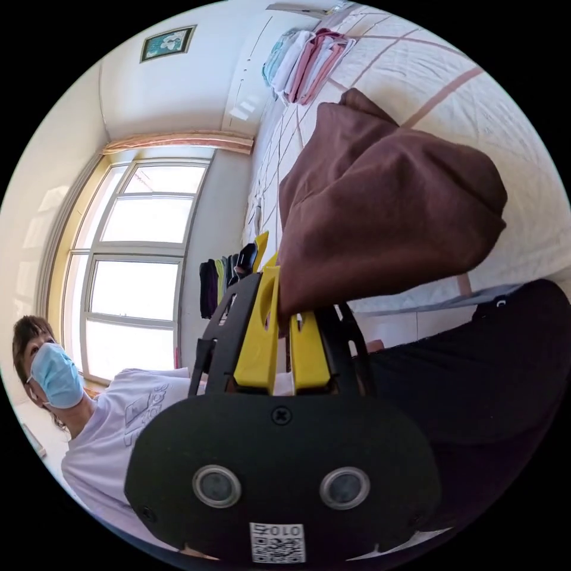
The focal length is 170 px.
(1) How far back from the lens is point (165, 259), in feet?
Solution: About 4.7 ft.
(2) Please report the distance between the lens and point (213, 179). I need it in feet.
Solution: About 5.1 ft.
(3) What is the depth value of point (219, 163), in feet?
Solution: About 5.3 ft.
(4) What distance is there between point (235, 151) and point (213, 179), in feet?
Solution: About 1.9 ft.
